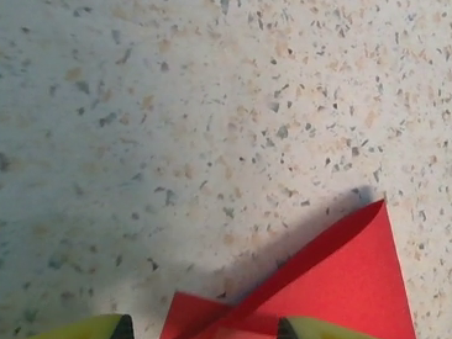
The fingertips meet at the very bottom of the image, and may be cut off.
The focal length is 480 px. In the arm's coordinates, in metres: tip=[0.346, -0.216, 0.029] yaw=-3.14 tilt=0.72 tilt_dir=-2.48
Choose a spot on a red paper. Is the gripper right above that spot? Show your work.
Red paper: pixel (342, 280)
Going straight down, the gripper lands at: (157, 309)
Error right in the image ≈ 0.054 m
Error up in the image ≈ 0.000 m
Image right, in the arm's axes = (cos(yaw), sin(yaw)) = (cos(-3.14), sin(-3.14)) = (-1.000, -0.002)
Image up, in the arm's axes = (-sin(yaw), cos(yaw)) = (0.002, -1.000)
Move = error right × image right + error up × image up = 0.054 × (-1.000, -0.002) + 0.000 × (0.002, -1.000) = (-0.054, 0.000) m
Goal = tip + move = (0.346, -0.216) + (-0.054, 0.000) = (0.292, -0.216) m
Distance to move = √((-0.054)² + 0.000²) = 0.054 m
Lined up (within 0.02 m)? 0.054 ≥ 0.02, so no
